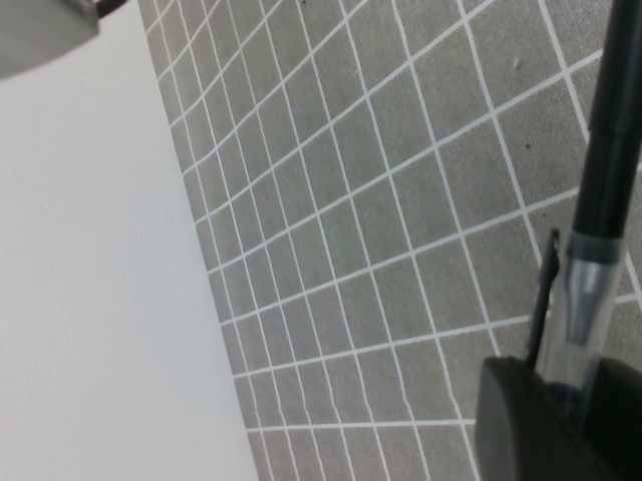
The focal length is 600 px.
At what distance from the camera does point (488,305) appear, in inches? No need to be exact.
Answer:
Around 13in
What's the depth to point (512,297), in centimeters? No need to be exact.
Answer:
Around 33cm
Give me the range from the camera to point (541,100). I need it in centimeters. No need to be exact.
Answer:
Around 30cm
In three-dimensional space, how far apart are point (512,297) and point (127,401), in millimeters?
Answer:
Around 382mm
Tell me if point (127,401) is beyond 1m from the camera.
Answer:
Nope
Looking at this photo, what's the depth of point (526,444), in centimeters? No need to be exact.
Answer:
Around 8cm
